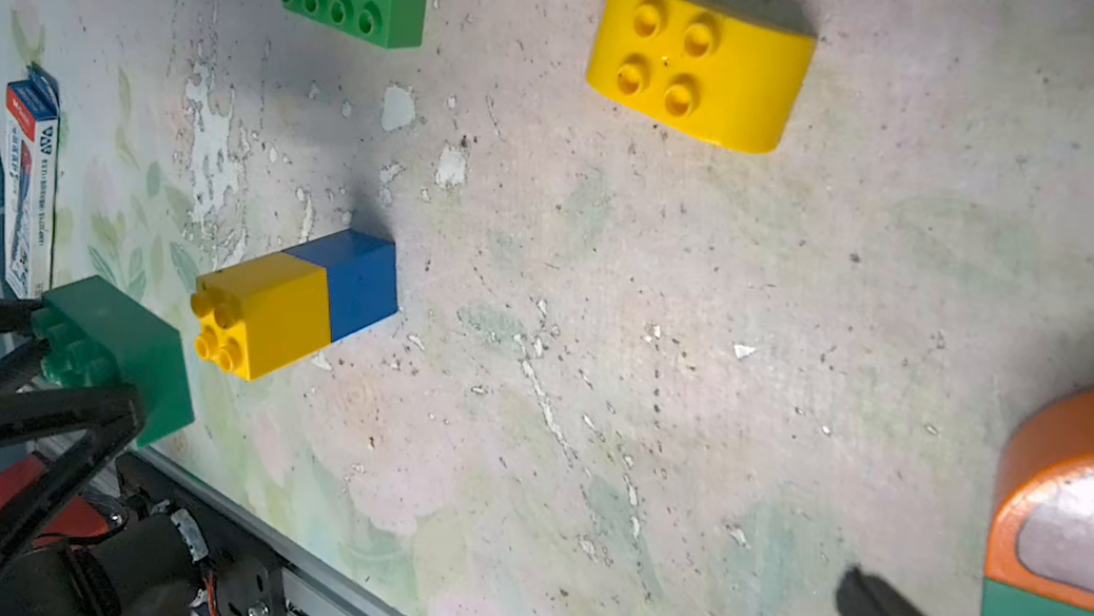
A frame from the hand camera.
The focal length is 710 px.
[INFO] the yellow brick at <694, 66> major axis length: 5.7 cm.
